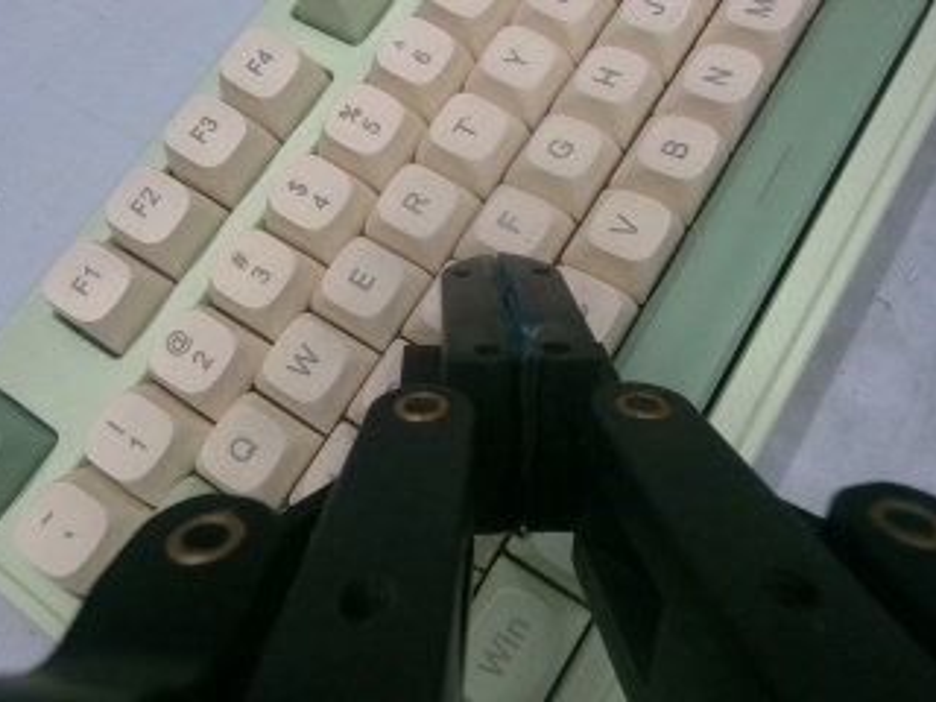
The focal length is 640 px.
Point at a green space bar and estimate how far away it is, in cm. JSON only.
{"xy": [779, 162], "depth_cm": 11.7}
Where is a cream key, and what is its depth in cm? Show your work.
Location: (408, 206)
Edge pixels: (383, 192), (459, 236)
Apparent size = sqrt((459 - 383)^2 + (236 - 192)^2) = 88 px
Actual size ≈ 1.7 cm
Distance from the camera = focal length * actual size / apparent size = 640 * 1.7 / 88 = 12.4 cm
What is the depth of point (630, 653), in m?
0.07
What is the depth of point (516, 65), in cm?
13.0
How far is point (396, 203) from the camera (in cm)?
12.4
